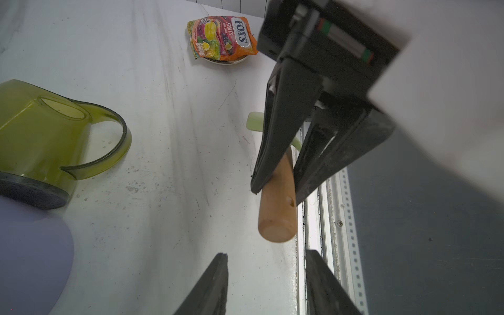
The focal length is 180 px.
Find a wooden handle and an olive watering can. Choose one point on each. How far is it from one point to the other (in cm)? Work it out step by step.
Wooden handle: at (277, 225), depth: about 10.3 cm
Olive watering can: at (53, 142), depth: about 22.2 cm
Difference across the image: about 27.5 cm
Depth difference = 22.2 - 10.3 = 11.9 cm
Straight-line distance = sqrt(difference across the image^2 + depth difference^2) = sqrt(27.5^2 + 11.9^2) = 30.0 cm
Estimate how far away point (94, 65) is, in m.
0.36
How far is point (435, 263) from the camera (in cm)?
30.7
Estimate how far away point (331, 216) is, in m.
0.31
